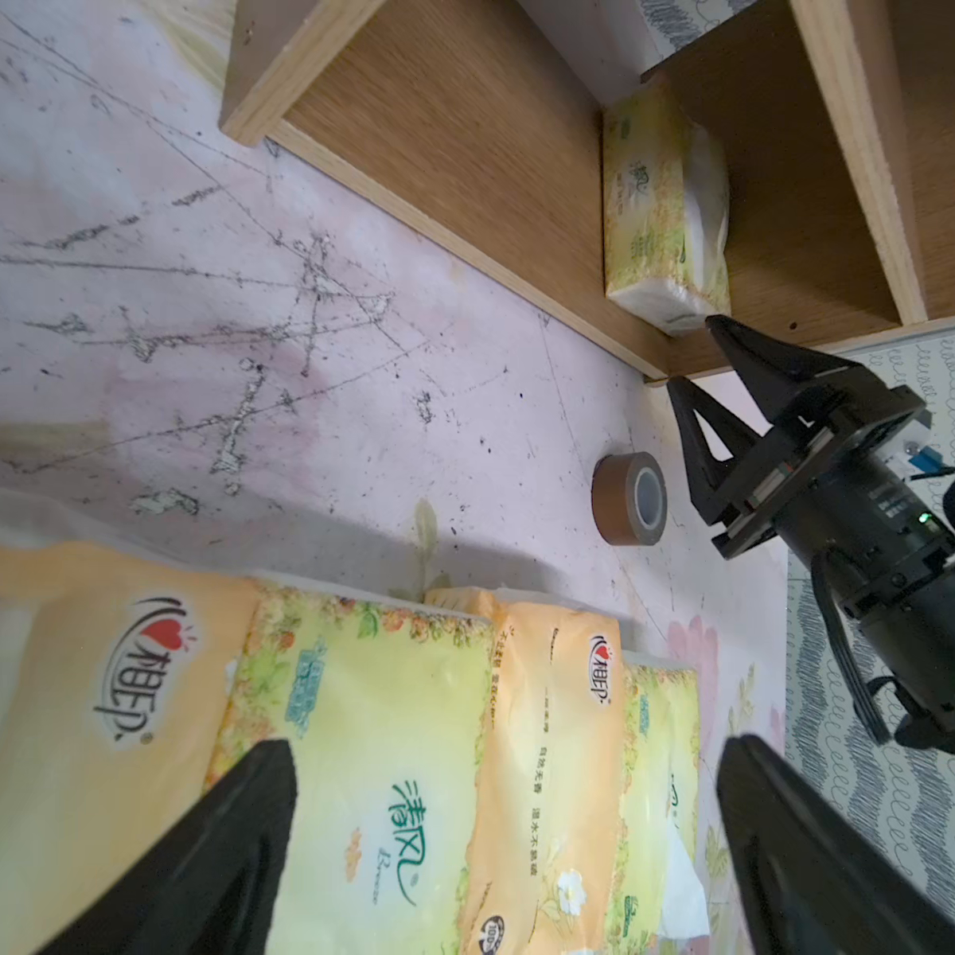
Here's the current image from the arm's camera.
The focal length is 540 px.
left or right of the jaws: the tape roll From the hand's current position, the tape roll is to the right.
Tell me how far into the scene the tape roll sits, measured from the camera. The distance from the camera to the tape roll is 33.0 centimetres.
